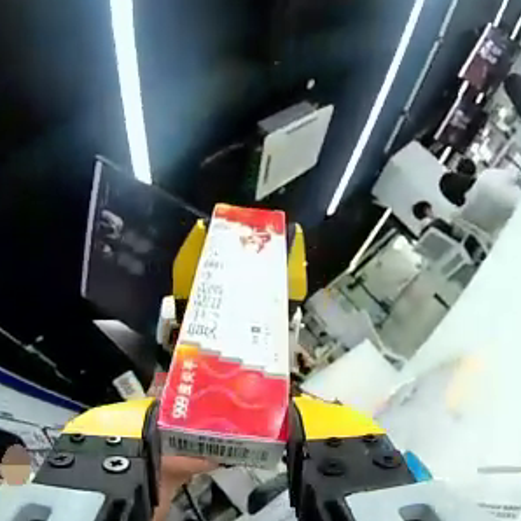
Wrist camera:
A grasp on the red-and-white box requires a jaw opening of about 40 mm.
